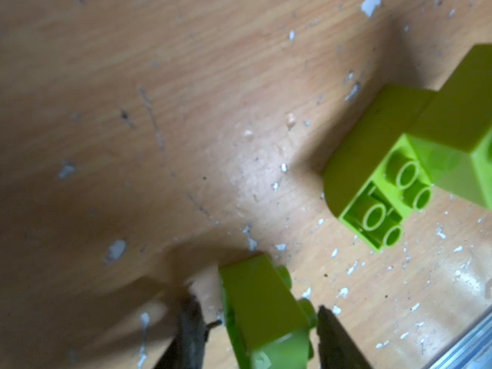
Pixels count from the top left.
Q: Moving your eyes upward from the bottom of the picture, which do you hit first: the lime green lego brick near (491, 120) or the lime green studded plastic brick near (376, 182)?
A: the lime green studded plastic brick
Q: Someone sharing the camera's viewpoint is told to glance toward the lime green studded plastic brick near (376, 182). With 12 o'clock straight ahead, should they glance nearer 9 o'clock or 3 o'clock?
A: 3 o'clock
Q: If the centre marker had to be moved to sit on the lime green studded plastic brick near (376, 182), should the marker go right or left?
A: right
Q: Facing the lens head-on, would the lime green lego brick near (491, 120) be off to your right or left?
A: left
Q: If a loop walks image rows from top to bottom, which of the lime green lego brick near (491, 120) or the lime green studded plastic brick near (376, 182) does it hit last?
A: the lime green studded plastic brick
